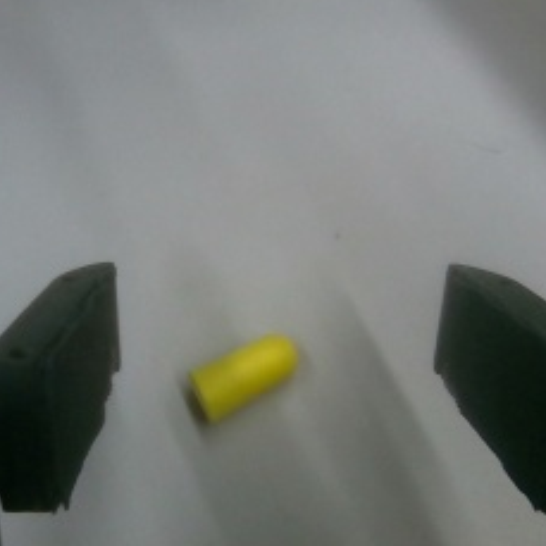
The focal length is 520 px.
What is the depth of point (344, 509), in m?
0.11
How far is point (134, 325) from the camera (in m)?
0.13
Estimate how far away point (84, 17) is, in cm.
17.3
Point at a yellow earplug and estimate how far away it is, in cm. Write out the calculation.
Location: (239, 375)
Opposite edges: (199, 398), (295, 350)
Apparent size = sqrt((295 - 199)^2 + (398 - 350)^2) = 107 px
Physical size: about 2.4 cm
Distance = focal length * physical size / apparent size = 520 * 2.4 / 107 = 11.7 cm
